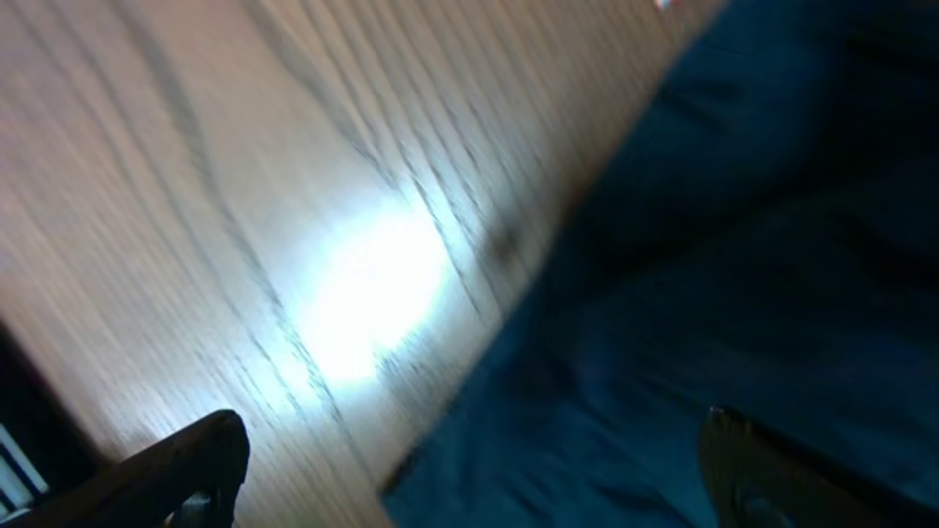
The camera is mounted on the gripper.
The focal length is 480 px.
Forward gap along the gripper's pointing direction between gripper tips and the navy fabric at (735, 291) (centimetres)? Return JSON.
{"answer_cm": 6.1}
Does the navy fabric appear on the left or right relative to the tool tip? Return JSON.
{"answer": "right"}
